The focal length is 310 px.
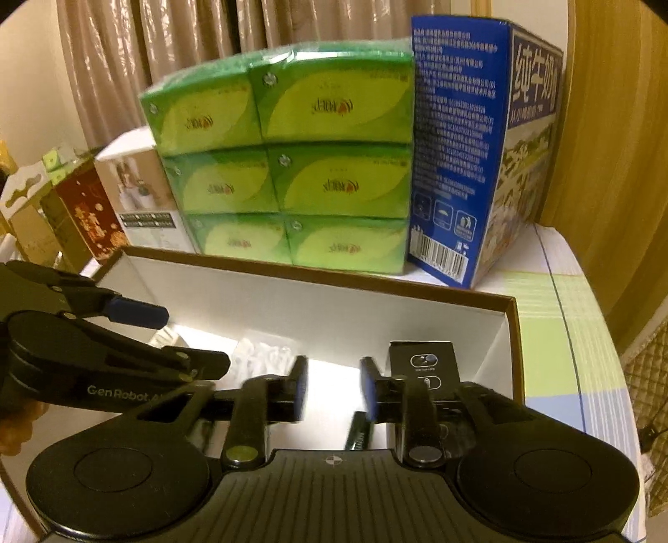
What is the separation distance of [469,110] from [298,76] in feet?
0.463

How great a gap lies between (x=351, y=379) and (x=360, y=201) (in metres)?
0.165

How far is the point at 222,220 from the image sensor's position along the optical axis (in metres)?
0.341

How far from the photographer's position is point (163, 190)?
12.57 inches

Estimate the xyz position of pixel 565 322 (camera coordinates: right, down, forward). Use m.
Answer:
(0.268, 0.038, 0.283)

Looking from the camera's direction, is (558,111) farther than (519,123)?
Yes

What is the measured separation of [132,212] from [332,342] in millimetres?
328

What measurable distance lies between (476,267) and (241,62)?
0.306 m

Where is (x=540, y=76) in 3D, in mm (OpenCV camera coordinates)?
(204, -208, 200)

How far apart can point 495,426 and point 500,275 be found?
33.4 centimetres

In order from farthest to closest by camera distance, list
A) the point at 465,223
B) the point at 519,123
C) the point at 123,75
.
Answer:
the point at 123,75 > the point at 465,223 > the point at 519,123

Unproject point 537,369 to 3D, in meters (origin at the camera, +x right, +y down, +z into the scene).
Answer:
(0.201, 0.079, 0.251)

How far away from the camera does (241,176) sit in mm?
293

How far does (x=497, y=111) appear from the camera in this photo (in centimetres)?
18.8

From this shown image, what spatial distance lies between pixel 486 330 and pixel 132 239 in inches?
18.36

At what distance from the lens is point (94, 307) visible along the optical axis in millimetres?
137

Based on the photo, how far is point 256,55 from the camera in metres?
0.217

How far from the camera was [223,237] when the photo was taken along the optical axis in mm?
360

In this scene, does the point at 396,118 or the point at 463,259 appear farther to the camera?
the point at 463,259

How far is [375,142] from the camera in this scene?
24.2 centimetres

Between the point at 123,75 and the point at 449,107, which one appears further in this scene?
the point at 123,75

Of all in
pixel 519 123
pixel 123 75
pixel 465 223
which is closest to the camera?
pixel 519 123

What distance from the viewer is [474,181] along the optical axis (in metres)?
0.245
